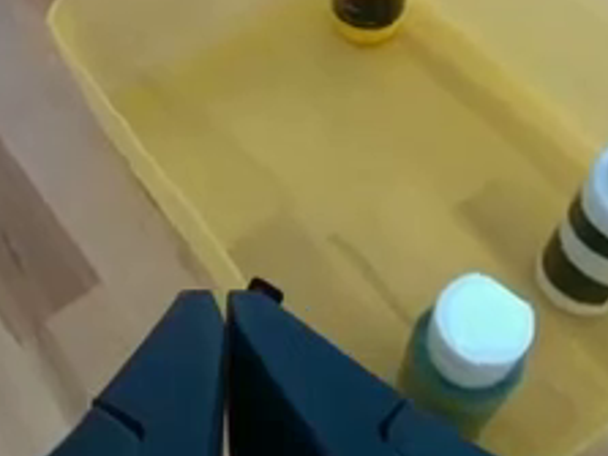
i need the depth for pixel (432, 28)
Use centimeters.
43.5 centimeters
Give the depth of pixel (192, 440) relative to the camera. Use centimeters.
6.7 centimeters
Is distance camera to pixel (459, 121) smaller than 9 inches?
no
